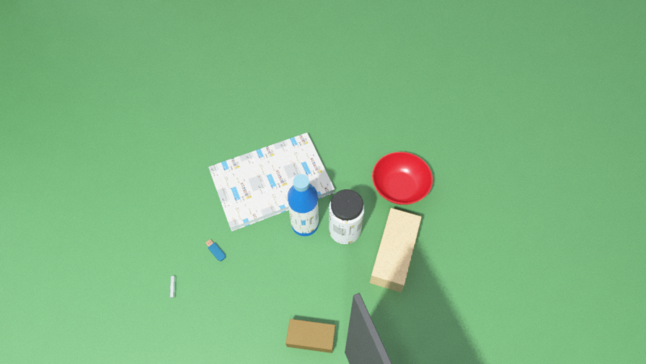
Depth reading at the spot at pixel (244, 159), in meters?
1.145 metres.

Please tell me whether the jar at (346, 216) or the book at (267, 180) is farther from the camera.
The book.

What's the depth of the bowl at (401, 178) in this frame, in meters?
1.135 metres.

